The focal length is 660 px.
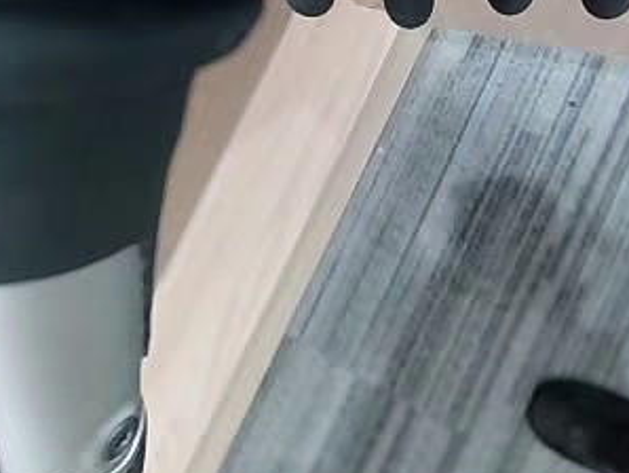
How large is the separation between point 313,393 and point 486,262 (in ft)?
0.712

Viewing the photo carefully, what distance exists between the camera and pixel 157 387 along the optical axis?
66.7cm

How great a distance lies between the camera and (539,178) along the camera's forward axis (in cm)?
62.4

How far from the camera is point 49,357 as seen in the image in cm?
8.5

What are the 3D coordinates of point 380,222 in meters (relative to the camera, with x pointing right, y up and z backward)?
(0.069, 0.015, -0.680)

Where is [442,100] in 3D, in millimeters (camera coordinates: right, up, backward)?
(132, 141, -667)

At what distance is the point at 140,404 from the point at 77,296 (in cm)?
3.8

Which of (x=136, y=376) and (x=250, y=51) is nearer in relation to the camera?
(x=136, y=376)

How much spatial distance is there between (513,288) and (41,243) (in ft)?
1.965

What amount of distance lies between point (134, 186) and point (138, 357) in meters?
0.038

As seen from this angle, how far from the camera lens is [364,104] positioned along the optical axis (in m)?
0.626

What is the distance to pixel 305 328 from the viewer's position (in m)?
0.699

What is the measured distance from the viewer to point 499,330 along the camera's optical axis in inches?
24.70

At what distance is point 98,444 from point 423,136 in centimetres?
60.4

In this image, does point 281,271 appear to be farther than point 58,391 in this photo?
Yes

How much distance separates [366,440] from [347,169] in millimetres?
261

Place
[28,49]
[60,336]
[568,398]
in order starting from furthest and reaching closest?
1. [568,398]
2. [60,336]
3. [28,49]

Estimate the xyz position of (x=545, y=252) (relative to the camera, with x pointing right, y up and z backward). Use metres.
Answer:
(0.219, -0.015, -0.617)

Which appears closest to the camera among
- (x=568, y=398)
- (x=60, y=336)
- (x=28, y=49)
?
(x=28, y=49)

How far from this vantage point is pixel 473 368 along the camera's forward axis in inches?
24.95

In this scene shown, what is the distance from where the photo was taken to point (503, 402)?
621mm

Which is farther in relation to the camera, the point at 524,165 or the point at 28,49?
the point at 524,165

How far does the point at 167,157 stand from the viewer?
0.243ft
